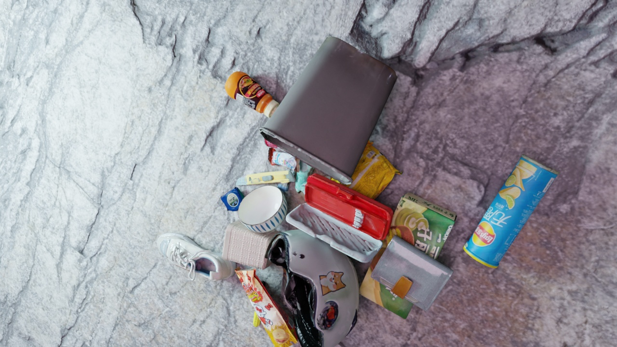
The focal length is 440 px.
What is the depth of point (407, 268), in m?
0.852
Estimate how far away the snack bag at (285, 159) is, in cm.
101.8
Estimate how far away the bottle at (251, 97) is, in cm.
102.4
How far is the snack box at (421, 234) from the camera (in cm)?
91.9
